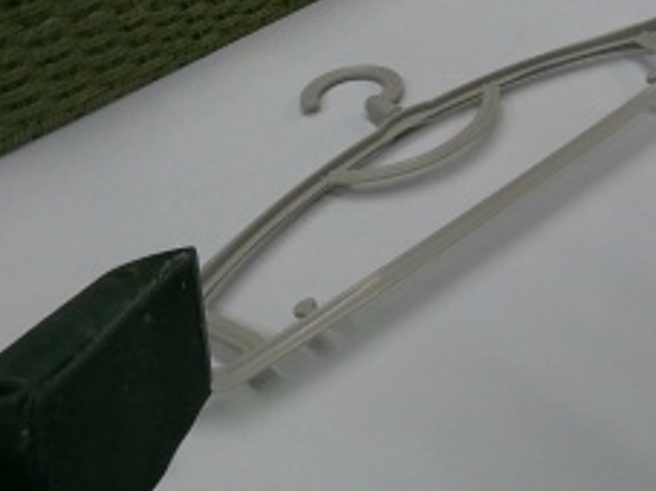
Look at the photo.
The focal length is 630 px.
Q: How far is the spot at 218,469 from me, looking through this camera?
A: 239 mm
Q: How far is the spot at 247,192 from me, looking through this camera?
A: 353 mm
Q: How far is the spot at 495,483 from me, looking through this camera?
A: 208 mm
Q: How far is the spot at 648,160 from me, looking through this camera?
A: 296 mm
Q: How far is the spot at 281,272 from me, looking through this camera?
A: 303 mm
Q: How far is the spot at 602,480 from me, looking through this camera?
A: 198 mm
